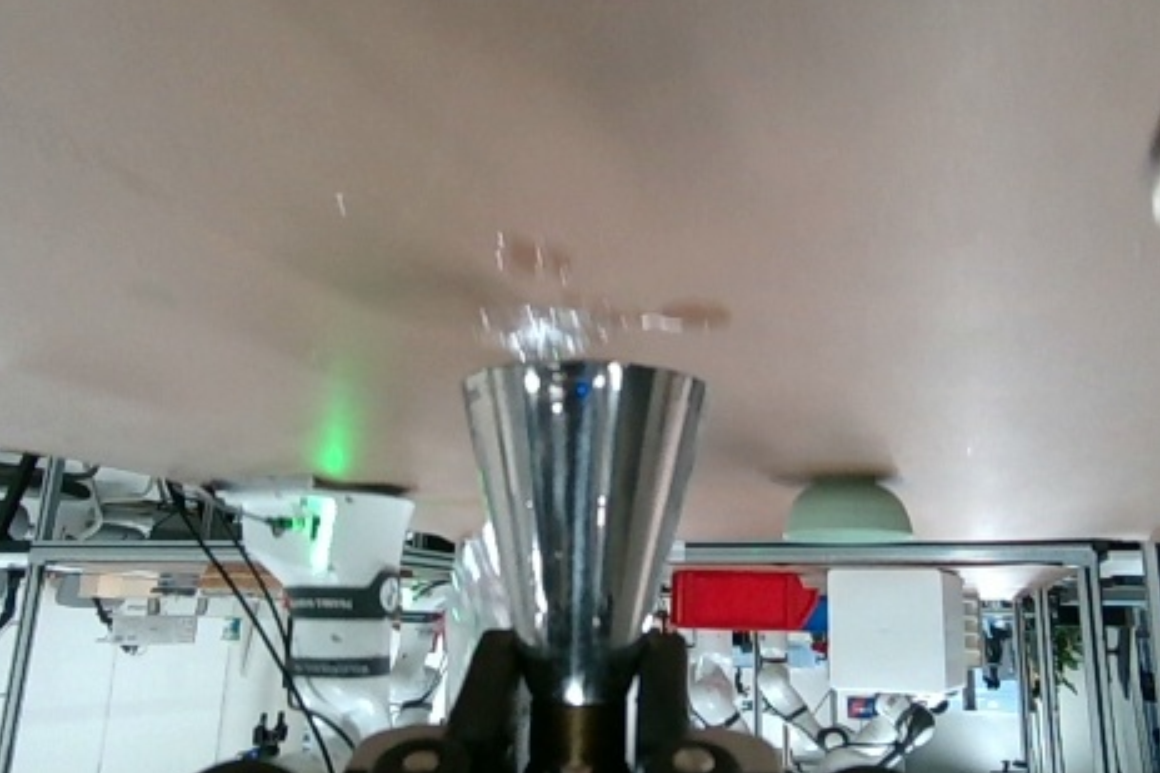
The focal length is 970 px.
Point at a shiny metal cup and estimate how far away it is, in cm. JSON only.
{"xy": [586, 441], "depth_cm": 13.4}
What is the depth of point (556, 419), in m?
0.134
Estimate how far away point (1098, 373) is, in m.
0.569
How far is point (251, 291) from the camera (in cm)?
44.8
